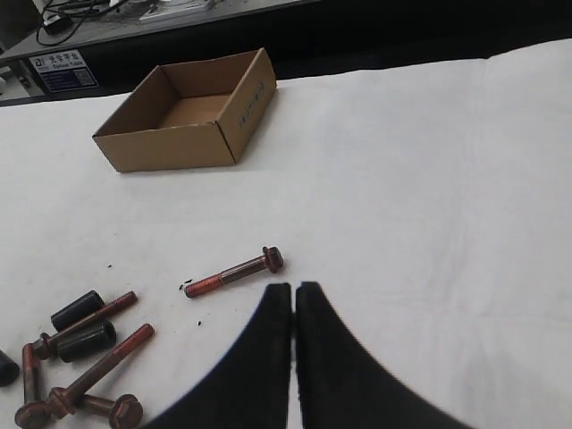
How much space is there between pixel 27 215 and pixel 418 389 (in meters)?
0.430

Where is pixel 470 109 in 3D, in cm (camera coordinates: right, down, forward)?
(16.3, -7.7, 40.0)

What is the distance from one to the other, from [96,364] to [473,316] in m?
0.236

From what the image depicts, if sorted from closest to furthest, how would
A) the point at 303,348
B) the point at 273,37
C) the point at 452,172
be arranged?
the point at 303,348 → the point at 452,172 → the point at 273,37

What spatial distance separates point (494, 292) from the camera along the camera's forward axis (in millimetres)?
260

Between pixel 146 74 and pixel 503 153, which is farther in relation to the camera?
pixel 146 74

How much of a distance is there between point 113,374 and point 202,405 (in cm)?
25.8

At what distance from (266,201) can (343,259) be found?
0.329 ft

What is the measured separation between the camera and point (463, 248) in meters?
0.289

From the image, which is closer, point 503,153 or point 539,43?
point 503,153

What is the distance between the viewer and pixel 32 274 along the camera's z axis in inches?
15.46

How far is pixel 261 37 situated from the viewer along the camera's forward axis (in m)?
0.627

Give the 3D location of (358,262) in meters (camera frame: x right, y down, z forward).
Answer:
(0.047, 0.047, 0.303)

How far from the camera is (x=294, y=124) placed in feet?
1.514

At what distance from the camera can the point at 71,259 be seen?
0.393 m

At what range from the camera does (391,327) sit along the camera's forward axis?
0.261 meters

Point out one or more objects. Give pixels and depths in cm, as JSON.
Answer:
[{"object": "lone bolt", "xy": [234, 272], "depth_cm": 31.7}]

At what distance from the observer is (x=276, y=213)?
36.6 cm
